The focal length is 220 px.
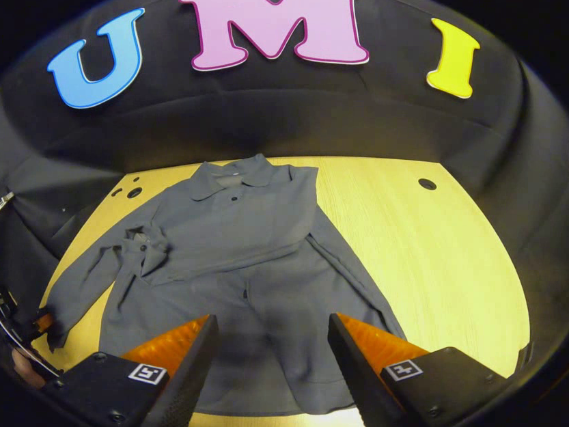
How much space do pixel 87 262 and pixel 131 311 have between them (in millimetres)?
183

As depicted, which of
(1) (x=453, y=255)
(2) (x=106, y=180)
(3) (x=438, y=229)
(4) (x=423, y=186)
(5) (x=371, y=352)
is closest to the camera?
(5) (x=371, y=352)

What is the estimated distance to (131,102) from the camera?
0.370 m

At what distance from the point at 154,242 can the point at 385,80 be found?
0.604 meters

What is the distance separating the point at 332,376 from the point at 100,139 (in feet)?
2.725

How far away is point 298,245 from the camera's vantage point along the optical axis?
14.40 inches

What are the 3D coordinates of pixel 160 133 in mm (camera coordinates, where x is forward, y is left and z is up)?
(489, 327, 253)

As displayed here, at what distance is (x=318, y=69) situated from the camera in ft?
1.159

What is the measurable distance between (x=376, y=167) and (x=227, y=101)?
43.7 cm

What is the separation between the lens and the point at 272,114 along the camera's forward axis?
0.469m

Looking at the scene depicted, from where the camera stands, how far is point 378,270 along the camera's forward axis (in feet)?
1.109

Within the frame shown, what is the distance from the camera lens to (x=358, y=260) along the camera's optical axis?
34.7cm

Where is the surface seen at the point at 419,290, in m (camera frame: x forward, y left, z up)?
(0.296, -0.230, -0.141)

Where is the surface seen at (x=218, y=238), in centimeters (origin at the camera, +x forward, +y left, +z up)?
(39.9, 12.5, -5.2)

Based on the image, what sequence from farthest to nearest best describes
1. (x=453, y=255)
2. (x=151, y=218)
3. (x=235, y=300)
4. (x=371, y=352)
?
(x=151, y=218) > (x=453, y=255) > (x=235, y=300) > (x=371, y=352)

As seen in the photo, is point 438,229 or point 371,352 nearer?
point 371,352

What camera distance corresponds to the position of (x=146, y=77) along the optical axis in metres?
0.319

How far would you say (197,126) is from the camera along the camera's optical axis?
0.486 meters

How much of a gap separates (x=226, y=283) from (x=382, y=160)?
1.874 ft

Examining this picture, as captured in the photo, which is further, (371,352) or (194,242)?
(194,242)

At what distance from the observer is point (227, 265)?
0.344 meters

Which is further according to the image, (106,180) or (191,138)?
(106,180)

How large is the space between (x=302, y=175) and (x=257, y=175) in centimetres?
12.1
